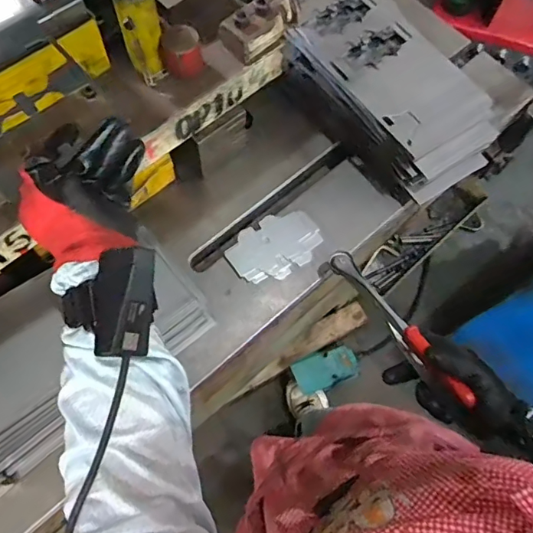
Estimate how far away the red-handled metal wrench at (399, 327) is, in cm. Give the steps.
Edge pixels: (334, 253), (468, 408)
Physical span across the view ≈ 22.0 cm
Span in the image = √((468 − 334)² + (408 − 253)²) = 205 px
Focal length ≈ 480 px
Depth = focal length × physical span / span in the image = 480 × 22.0 / 205 = 51.5 cm
